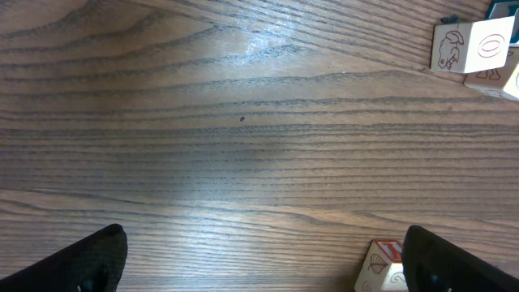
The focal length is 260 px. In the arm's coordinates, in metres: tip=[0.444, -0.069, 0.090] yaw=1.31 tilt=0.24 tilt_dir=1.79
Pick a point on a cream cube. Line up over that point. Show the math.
Cream cube: pixel (471, 44)
Spot straight below the gripper: (229, 149)
Error right in the picture ~ 0.147 m
Error up in the picture ~ 0.070 m
Picture right, in the arm's axes = (cos(yaw), sin(yaw)) = (cos(1.31), sin(1.31)) = (0.258, 0.966)
Picture up, in the arm's axes = (-sin(yaw), cos(yaw)) = (-0.966, 0.258)
Move = error right * picture right + error up * picture up = 0.147 * (0.258, 0.966) + 0.070 * (-0.966, 0.258) = (-0.030, 0.160) m
Goal = tip + move = (0.444, -0.069) + (-0.030, 0.160) = (0.414, 0.091) m
Length of the move = sqrt((-0.030)**2 + 0.160**2) = 0.163 m
Already lined up (within 0.02 m)? 0.163 >= 0.02, so no
